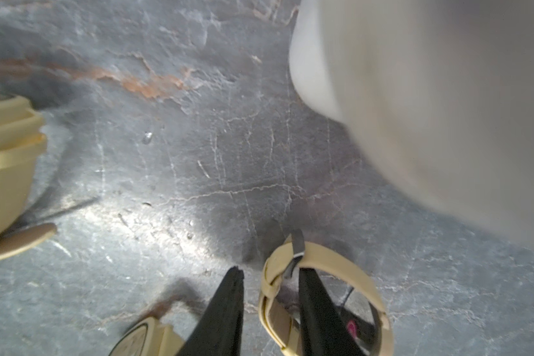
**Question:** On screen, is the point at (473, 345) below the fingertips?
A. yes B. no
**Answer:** A.

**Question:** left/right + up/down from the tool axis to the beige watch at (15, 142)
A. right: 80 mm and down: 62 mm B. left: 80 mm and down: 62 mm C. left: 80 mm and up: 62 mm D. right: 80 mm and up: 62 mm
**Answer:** C.

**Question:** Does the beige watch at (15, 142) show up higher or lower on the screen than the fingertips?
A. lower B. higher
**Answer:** B.

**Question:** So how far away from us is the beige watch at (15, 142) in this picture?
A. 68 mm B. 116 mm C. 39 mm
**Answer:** A.

